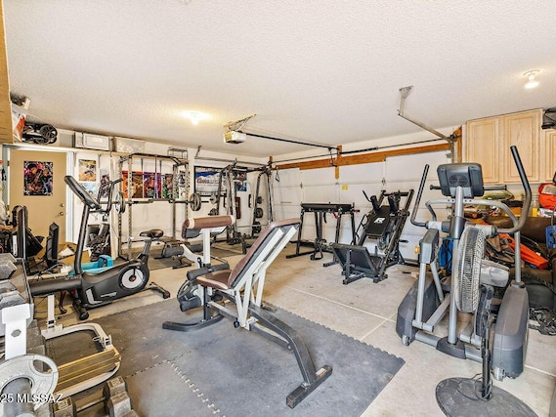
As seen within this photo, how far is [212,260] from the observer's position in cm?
463

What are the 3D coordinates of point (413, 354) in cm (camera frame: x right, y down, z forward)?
(111, 120, 215)

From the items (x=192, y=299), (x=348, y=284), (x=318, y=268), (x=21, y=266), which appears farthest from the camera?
(x=318, y=268)

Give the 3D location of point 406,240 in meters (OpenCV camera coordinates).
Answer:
(2.61, 0.65, 5.32)

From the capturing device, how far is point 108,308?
3202 mm

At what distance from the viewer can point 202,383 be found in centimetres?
189

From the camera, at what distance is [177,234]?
6948 millimetres

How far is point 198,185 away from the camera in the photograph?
24.1ft

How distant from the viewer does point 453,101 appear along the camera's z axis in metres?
3.45

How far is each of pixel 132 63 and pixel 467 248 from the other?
319 centimetres

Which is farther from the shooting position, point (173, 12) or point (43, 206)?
point (43, 206)

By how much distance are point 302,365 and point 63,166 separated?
6805 mm

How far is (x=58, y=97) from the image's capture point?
3533 mm

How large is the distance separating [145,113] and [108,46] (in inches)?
76.5

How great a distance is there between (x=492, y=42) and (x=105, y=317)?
4464 millimetres

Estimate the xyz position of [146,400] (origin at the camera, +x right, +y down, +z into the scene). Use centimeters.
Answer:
(-83, 122, 174)

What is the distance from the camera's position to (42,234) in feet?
19.4

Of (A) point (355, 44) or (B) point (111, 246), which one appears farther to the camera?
(B) point (111, 246)

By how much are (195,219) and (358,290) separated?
8.06 feet

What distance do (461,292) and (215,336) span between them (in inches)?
80.8

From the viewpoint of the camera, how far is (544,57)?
232 cm

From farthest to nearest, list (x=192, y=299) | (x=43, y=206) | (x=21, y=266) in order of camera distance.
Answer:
(x=43, y=206) > (x=192, y=299) > (x=21, y=266)

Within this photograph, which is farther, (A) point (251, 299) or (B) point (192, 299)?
(B) point (192, 299)
